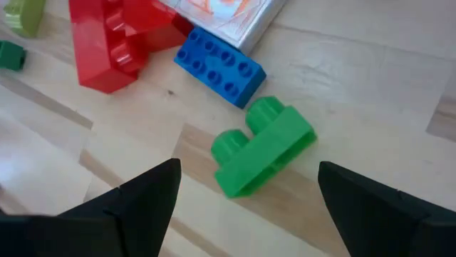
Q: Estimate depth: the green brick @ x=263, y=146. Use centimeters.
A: around 13.4 cm
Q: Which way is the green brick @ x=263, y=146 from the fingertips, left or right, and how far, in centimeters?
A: 1.0 cm right
